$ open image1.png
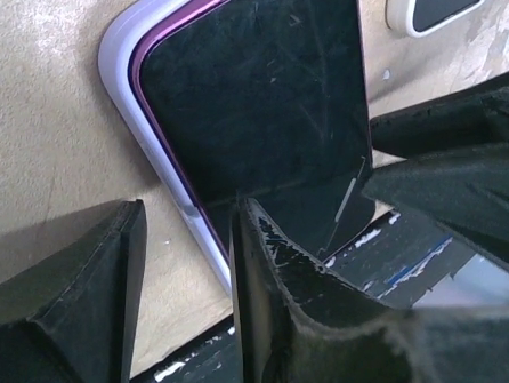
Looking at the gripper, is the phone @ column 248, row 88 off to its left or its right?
Right.

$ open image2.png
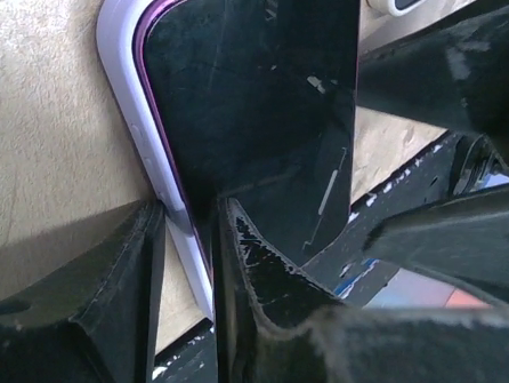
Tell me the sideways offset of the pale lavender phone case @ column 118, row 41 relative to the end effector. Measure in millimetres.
Left: 13 millimeters.

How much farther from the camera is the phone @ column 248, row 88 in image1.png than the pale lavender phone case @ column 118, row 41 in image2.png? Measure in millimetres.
34 millimeters.

